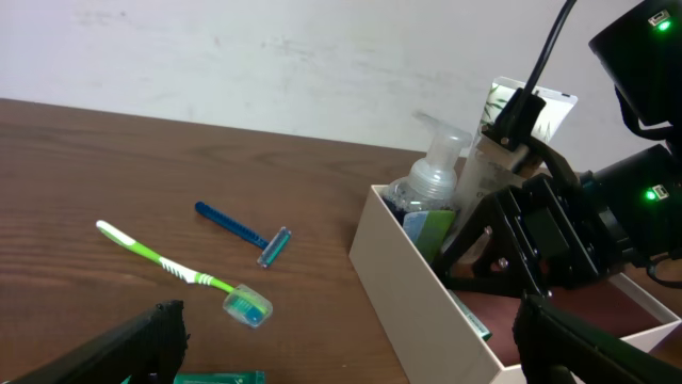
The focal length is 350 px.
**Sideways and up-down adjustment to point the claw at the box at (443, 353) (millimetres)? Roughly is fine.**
66 millimetres right, then 121 millimetres down

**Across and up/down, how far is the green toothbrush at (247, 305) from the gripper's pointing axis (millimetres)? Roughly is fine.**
80 millimetres left, then 138 millimetres down

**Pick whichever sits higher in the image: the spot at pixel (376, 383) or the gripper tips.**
the gripper tips

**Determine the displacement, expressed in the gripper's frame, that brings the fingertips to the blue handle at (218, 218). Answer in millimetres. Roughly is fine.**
136 millimetres left, then 117 millimetres down, then 254 millimetres forward

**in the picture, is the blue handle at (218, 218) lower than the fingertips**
no

